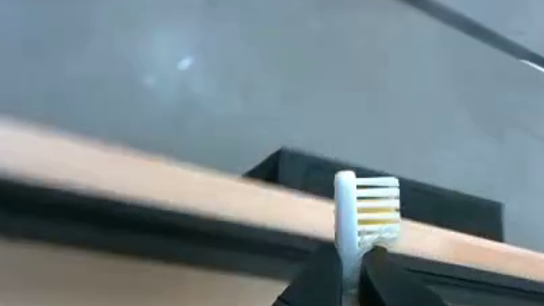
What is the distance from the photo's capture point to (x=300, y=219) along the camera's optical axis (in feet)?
0.65

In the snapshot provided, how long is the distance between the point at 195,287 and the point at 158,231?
0.099 ft

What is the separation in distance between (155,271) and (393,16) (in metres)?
1.51

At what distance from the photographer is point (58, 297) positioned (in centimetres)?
15.9

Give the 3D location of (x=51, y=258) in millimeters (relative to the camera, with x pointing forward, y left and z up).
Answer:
(162, 80, -39)

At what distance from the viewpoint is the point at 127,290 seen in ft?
0.55

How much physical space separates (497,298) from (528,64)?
184.0 cm

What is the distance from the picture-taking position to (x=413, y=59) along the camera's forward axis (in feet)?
4.89

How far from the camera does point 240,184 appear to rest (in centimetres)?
19.9

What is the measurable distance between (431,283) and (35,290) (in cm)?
17.4

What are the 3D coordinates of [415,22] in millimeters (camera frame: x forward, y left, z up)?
(1550, -509, 463)

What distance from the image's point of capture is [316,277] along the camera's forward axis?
0.273 feet

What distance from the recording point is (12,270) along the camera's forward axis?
0.16 meters

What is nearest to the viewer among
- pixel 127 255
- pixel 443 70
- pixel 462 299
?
pixel 127 255

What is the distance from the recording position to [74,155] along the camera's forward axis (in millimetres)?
172

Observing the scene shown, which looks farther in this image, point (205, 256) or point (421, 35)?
point (421, 35)

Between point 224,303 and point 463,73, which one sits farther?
point 463,73

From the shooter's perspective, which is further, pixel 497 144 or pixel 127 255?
pixel 497 144

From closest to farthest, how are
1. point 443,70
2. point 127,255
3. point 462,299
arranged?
point 127,255 → point 462,299 → point 443,70

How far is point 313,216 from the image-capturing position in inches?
7.99

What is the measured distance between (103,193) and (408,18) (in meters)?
1.56

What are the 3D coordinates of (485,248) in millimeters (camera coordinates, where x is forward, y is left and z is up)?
(246, -127, -57)

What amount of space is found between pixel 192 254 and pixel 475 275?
15.3cm
